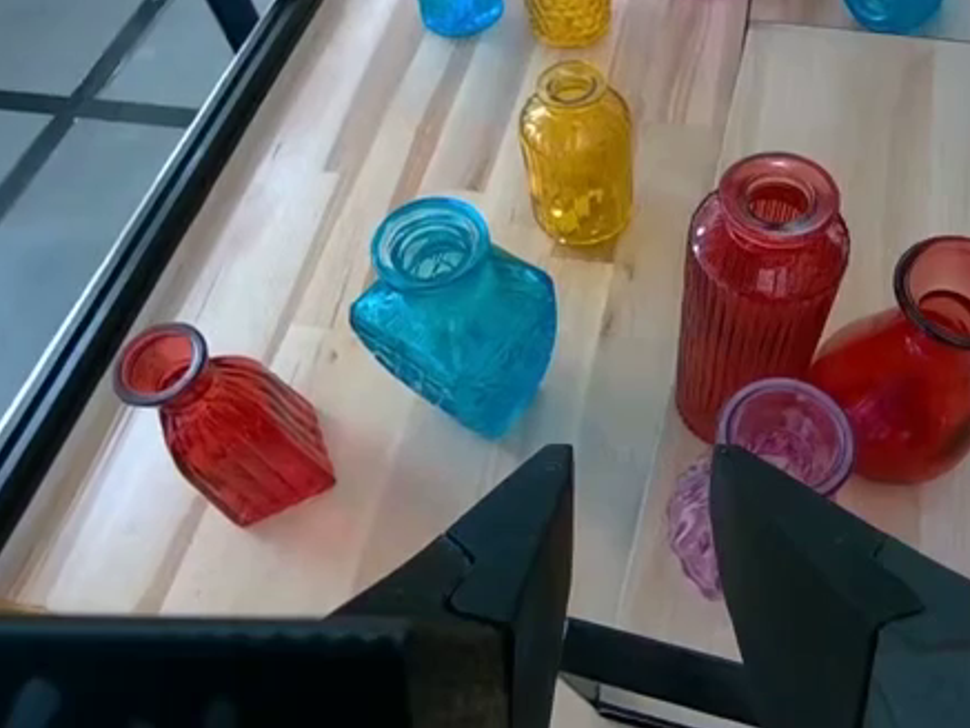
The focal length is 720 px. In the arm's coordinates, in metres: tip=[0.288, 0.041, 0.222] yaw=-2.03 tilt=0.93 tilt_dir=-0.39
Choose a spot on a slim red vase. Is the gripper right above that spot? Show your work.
Slim red vase: at (243, 436)
Going straight down, the gripper lands at: (661, 697)
Gap right in the picture ≈ -0.174 m
Gap up in the picture ≈ 0.093 m
Picture right, in the arm's axes = (cos(yaw), sin(yaw)) = (cos(-2.03), sin(-2.03)) = (-0.443, -0.896)
Picture up, in the arm's axes = (-sin(yaw), cos(yaw)) = (0.896, -0.443)
Move = gap right × picture right + gap up × picture up = -0.174 × (-0.443, -0.896) + 0.093 × (0.896, -0.443) = (0.160, 0.115) m
Target = tip + move = (0.288, 0.041) + (0.160, 0.115) = (0.448, 0.156) m
Length of the move = √(0.160² + 0.115²) = 0.197 m
Lined up (within 0.02 m)? 0.197 ≥ 0.02, so no
